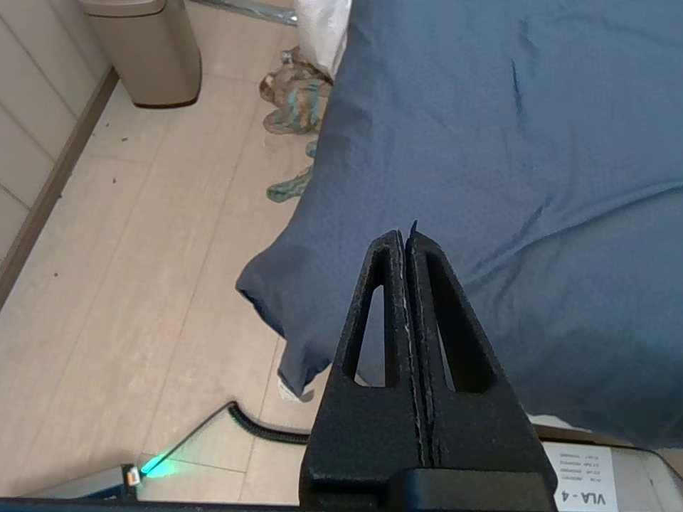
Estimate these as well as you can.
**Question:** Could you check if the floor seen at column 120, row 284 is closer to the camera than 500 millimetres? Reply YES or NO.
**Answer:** NO.

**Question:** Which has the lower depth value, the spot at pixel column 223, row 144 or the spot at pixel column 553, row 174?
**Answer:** The spot at pixel column 553, row 174.

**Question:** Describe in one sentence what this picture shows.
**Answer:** A black two-fingered gripper points over a large blue cloth beside a pale floor, with a beige bin near the wall, some crumpled patterned material, and a device with a coiled black cable and a green glow.

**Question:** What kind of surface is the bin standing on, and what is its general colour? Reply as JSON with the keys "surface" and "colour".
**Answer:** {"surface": "floor", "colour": "light beige"}

